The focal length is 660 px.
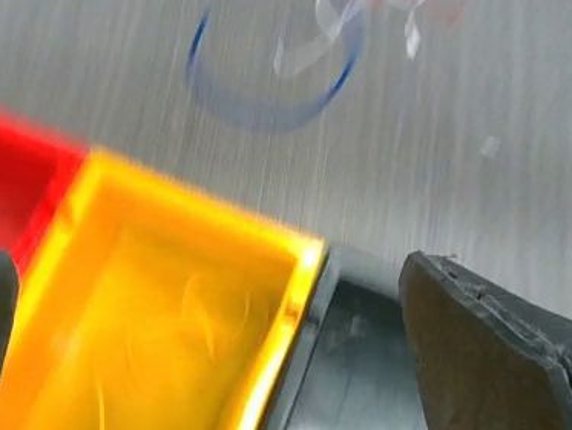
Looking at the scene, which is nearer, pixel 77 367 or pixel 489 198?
pixel 77 367

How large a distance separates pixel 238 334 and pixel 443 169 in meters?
0.160

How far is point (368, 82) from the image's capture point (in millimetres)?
427

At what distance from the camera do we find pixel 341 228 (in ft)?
1.299

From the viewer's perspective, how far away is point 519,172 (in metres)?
0.417

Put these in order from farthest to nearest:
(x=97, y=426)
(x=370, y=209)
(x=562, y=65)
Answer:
1. (x=562, y=65)
2. (x=370, y=209)
3. (x=97, y=426)

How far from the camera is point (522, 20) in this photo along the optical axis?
0.451m

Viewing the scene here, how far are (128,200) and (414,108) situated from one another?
19.7 centimetres

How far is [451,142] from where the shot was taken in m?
0.419

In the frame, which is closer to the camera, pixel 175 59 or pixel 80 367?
pixel 80 367

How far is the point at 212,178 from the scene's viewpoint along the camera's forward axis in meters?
0.398

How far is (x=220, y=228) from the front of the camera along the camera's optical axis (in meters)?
0.311

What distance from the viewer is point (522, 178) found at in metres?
0.416

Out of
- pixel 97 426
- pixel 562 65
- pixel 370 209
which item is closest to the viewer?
pixel 97 426

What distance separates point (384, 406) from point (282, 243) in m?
0.118

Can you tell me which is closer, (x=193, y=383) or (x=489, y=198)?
(x=193, y=383)

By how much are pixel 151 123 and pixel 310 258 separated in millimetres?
156

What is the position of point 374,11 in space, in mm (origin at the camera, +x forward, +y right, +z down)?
(444, 59, -136)

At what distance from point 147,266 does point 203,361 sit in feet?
0.202

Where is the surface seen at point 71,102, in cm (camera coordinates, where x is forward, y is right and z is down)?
(40.4, -13.5, -7.1)

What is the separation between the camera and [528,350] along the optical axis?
9.4 centimetres

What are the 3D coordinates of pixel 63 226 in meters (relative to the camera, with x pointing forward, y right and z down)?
(0.299, -0.103, 0.005)

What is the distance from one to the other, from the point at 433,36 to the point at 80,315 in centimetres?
28.5
